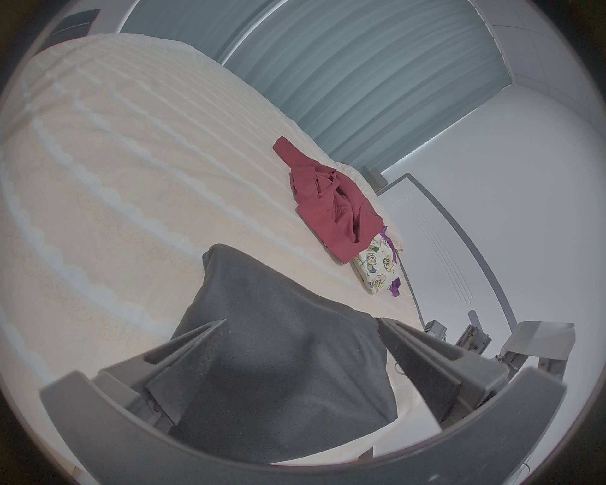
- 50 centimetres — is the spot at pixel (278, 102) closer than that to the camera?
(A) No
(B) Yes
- A
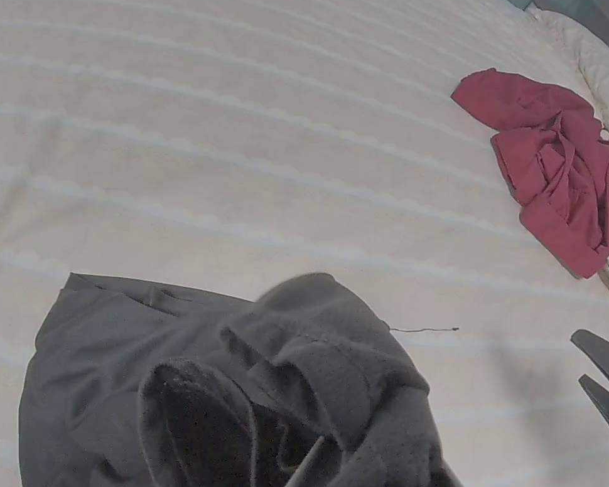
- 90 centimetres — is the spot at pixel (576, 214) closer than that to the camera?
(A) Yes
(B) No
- A
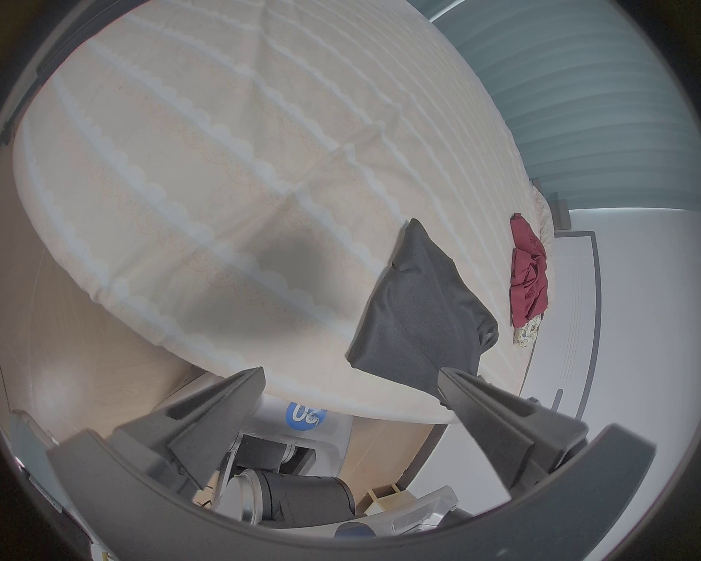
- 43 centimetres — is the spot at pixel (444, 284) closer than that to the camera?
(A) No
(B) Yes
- B
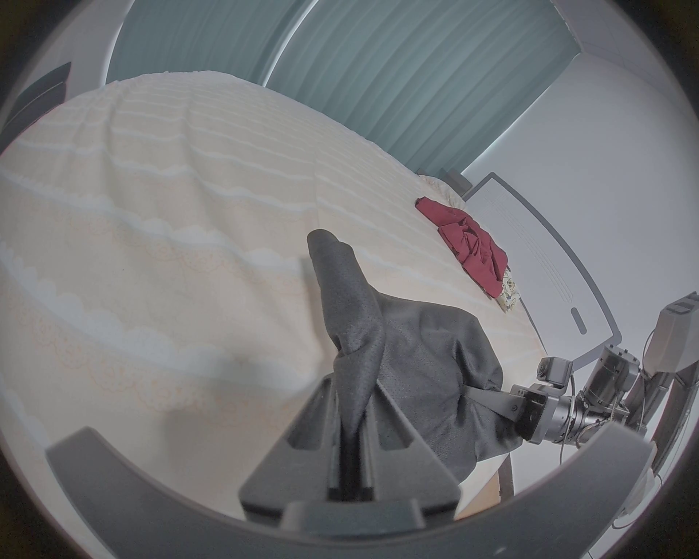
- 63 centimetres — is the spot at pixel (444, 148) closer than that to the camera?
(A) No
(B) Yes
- A
